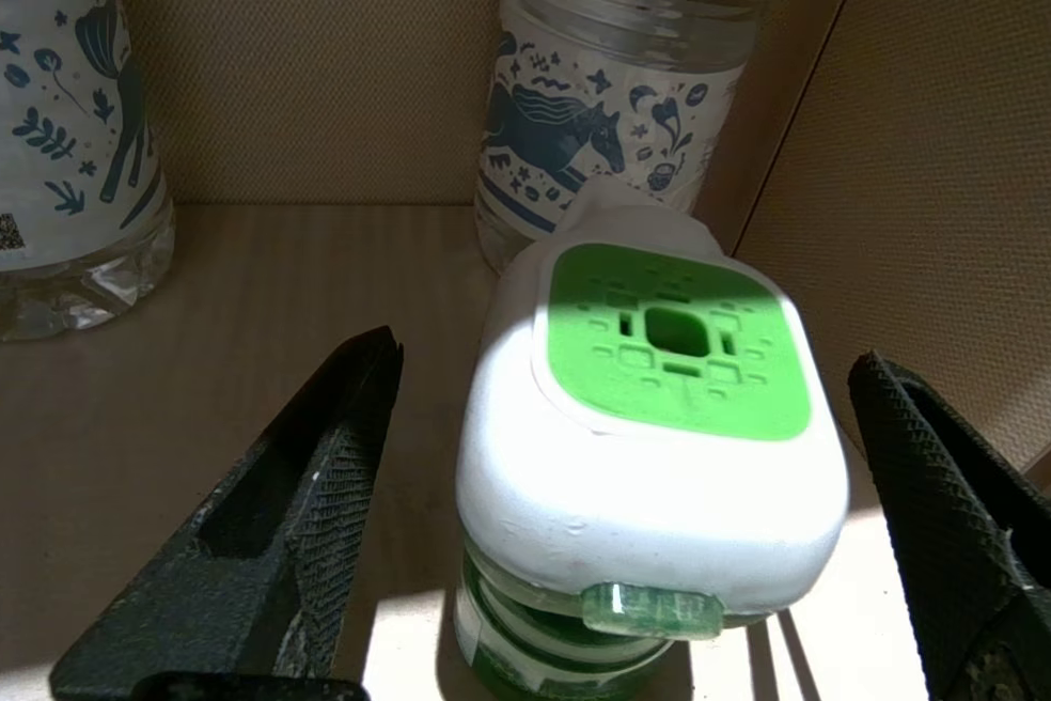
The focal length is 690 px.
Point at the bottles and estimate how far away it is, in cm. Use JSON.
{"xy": [587, 118], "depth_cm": 17.1}
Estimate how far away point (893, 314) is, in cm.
18.5
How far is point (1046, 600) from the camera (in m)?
0.07
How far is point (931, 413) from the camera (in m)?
0.10
